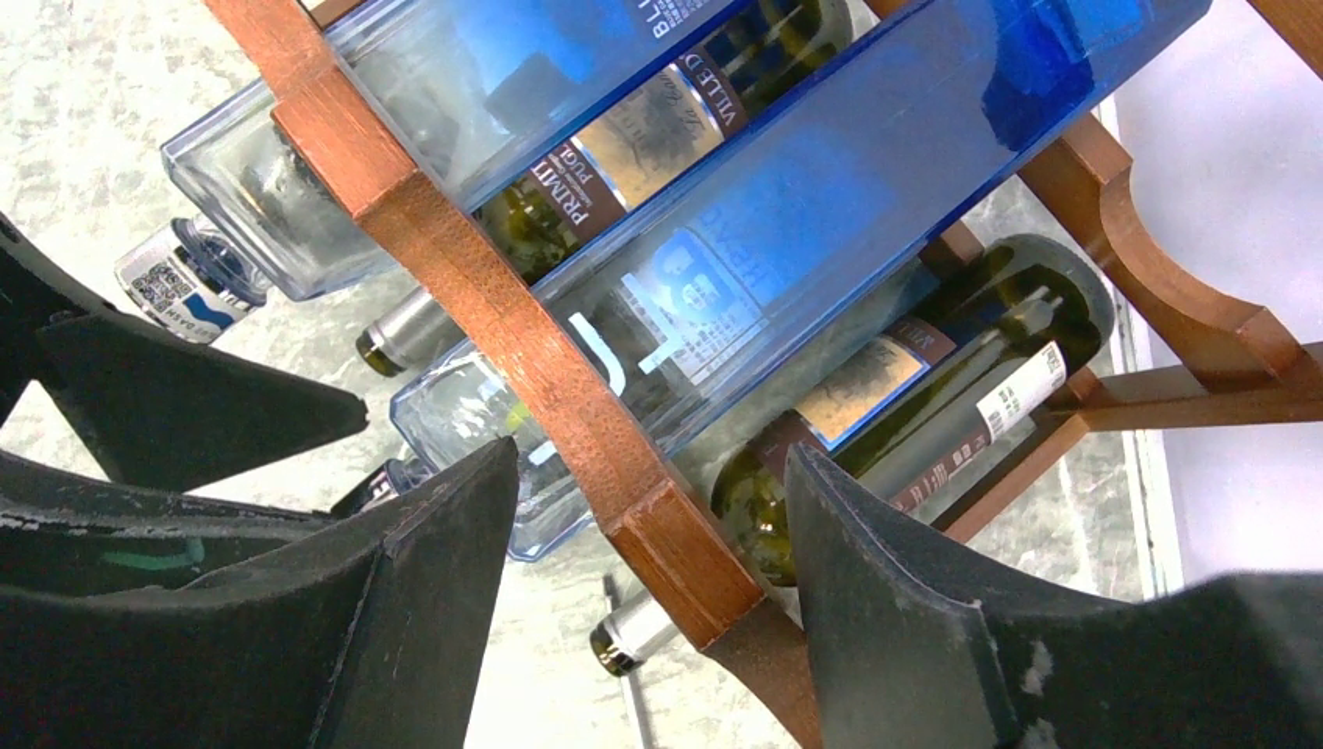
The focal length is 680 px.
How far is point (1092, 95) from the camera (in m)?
0.21
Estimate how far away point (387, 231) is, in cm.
12.2
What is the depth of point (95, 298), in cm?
20.4
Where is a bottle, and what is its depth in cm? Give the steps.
Location: (961, 367)
Opposite edges: (866, 347), (963, 465)
Size in the image = √((963 - 866)² + (465 - 347)²) = 153 px
Actual size ≈ 6.9 cm
Distance from the camera = focal length · actual size / size in the image = 680 · 6.9 / 153 = 30.7 cm
